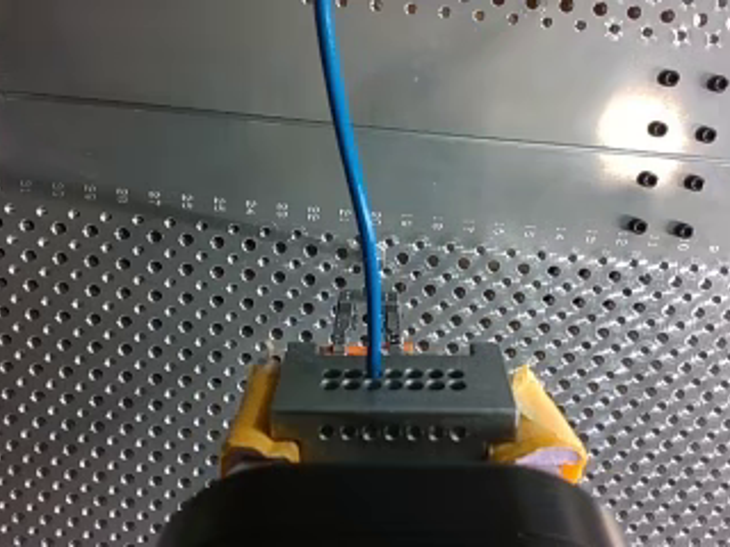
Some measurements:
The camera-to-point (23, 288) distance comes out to 456mm.
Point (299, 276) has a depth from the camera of 451mm.
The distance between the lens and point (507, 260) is 447mm.
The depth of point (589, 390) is 472mm.
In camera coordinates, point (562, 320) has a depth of 458mm.
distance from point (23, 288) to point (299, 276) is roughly 180mm
